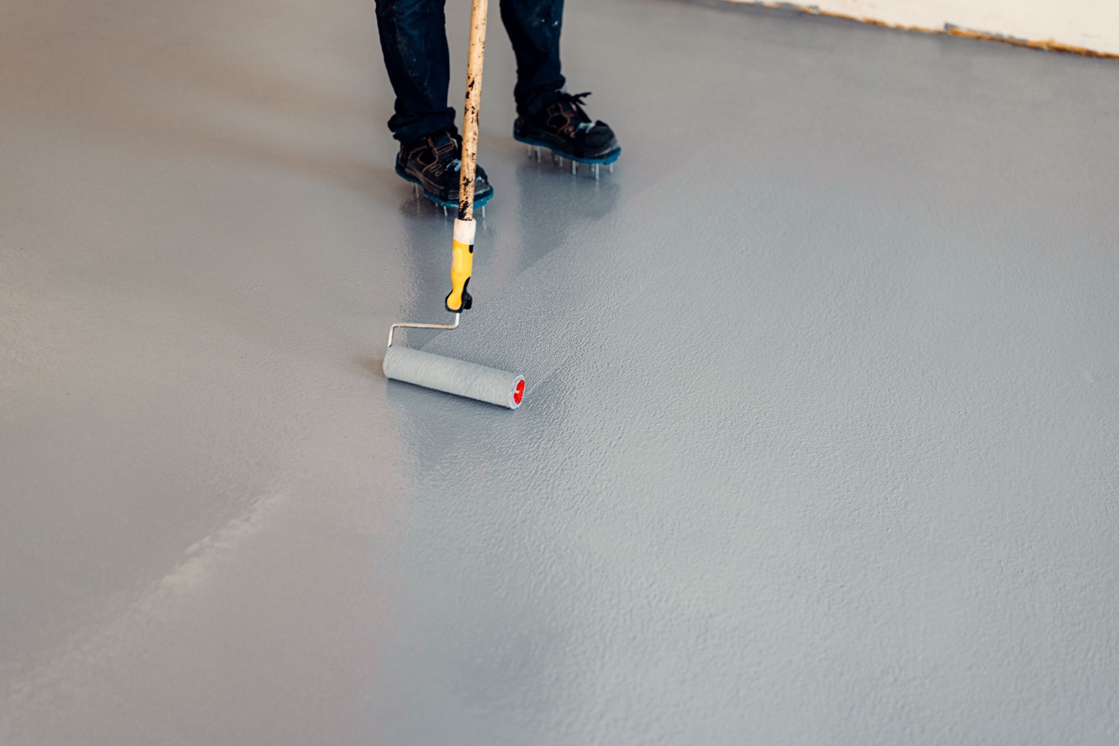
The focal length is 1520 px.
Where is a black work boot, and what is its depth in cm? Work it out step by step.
Pixel: (569, 131)
Endpoints: (518, 116), (621, 149)
Size in pixels = √((621 - 518)² + (149 - 116)²) = 108 px
Real size ≈ 24.5 cm
Depth = focal length · real size / size in pixels = 1520 · 24.5 / 108 = 344.8 cm
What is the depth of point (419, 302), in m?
2.96
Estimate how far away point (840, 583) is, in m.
2.37
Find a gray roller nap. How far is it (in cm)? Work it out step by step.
Pixel: (453, 376)
Endpoints: (385, 359), (523, 393)
Size in pixels = √((523 - 385)² + (393 - 359)²) = 142 px
Real size ≈ 24.9 cm
Depth = focal length · real size / size in pixels = 1520 · 24.9 / 142 = 266.5 cm
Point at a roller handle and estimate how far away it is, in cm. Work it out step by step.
Pixel: (461, 266)
Endpoints: (457, 312), (464, 221)
Size in pixels = √((464 - 457)² + (312 - 221)²) = 91 px
Real size ≈ 16.4 cm
Depth = focal length · real size / size in pixels = 1520 · 16.4 / 91 = 273.9 cm
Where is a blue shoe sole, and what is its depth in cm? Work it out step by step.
Pixel: (574, 158)
Endpoints: (513, 138), (615, 160)
Size in pixels = √((615 - 513)² + (160 - 138)²) = 104 px
Real size ≈ 23.9 cm
Depth = focal length · real size / size in pixels = 1520 · 23.9 / 104 = 349.3 cm
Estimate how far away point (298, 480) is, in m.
2.50
